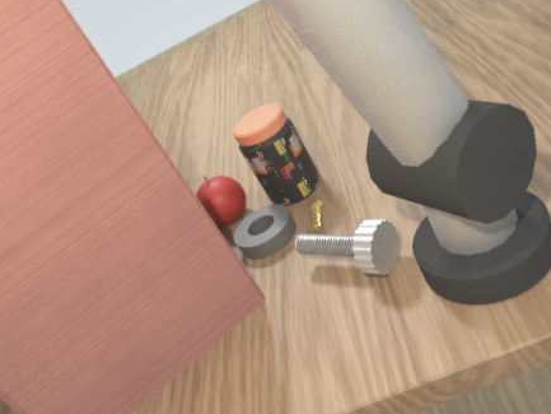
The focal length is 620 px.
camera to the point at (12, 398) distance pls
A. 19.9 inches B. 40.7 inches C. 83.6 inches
A.
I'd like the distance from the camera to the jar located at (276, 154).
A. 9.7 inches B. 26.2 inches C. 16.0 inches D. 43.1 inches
B.
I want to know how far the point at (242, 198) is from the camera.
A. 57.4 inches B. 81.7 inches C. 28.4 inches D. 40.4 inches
C.
